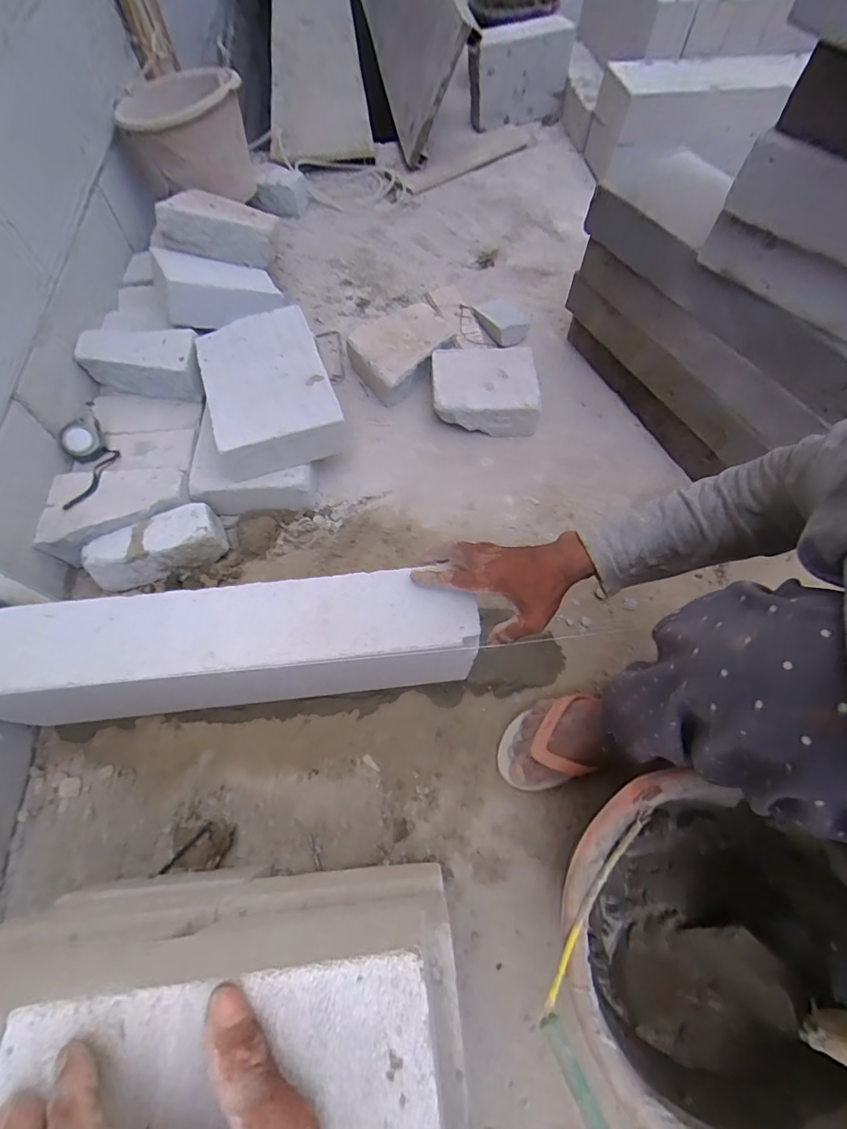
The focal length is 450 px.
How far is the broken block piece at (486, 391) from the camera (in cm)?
89.2
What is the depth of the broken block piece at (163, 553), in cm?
72.3
